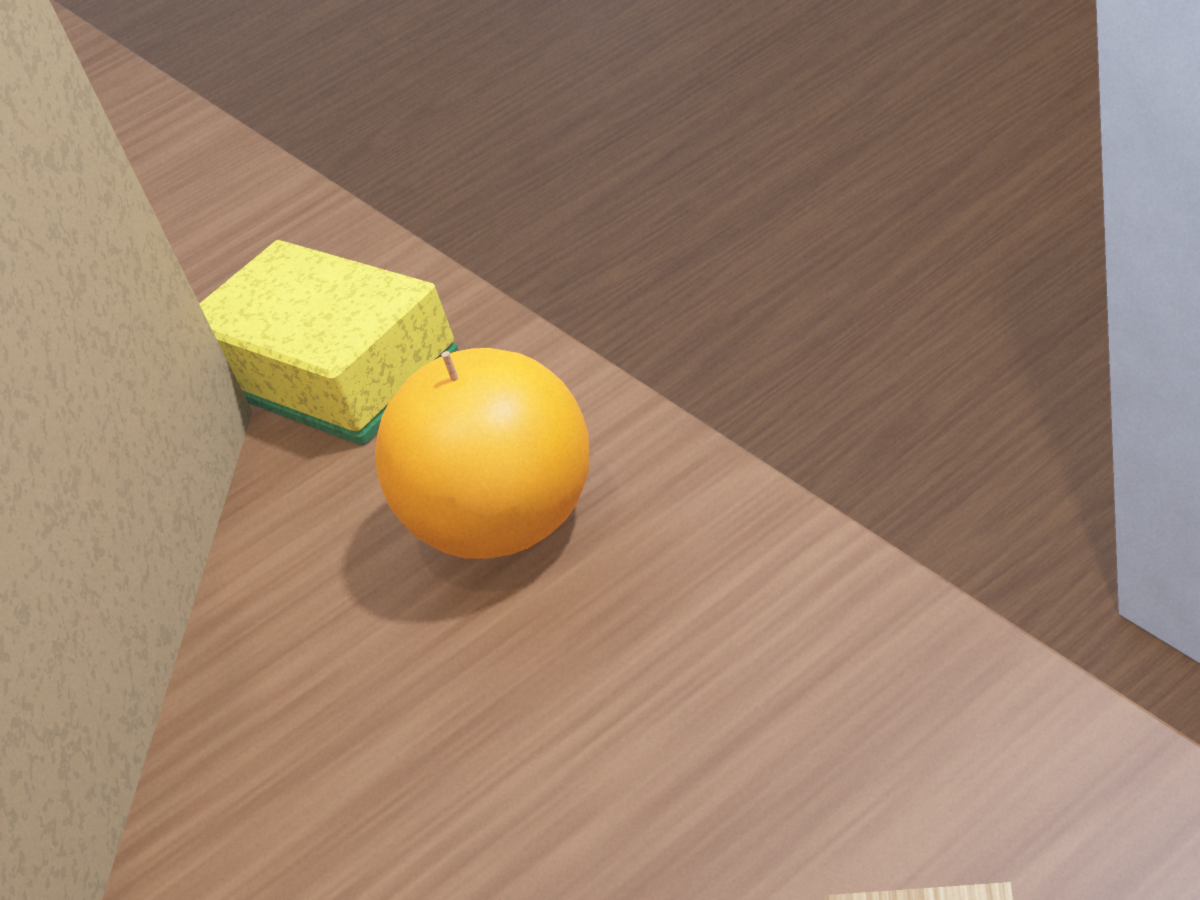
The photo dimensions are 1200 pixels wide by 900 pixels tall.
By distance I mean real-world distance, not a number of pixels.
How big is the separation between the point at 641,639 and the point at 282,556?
0.14 metres

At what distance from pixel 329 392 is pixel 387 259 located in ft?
0.40

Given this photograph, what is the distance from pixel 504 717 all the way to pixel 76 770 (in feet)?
0.41

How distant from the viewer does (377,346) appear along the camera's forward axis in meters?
0.59

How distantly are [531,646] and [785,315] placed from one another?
4.825ft

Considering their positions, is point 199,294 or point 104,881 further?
point 199,294

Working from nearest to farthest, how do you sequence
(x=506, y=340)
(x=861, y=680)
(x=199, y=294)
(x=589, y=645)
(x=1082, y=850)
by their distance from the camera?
(x=1082, y=850)
(x=861, y=680)
(x=589, y=645)
(x=506, y=340)
(x=199, y=294)

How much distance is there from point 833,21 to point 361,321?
198.4 cm

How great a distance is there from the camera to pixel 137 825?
0.49 meters

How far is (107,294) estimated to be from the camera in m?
0.53

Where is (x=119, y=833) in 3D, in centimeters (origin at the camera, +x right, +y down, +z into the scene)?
(-14.5, 11.5, 49.0)

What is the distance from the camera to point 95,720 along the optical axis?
19.11 inches

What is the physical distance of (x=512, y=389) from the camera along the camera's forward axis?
0.51 meters

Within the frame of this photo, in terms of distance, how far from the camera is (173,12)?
3052mm

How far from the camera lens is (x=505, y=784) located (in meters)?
0.47

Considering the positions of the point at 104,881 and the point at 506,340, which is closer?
the point at 104,881

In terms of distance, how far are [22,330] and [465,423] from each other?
13.3cm

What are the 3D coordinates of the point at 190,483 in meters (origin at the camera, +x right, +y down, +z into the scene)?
(-0.144, 0.012, 0.572)

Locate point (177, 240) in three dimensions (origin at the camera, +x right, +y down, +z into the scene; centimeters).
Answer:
(-19.4, -9.6, 74.9)

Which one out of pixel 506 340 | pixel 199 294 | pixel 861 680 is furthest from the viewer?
pixel 199 294

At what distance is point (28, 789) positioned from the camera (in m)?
0.45

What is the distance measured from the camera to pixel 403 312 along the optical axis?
601mm
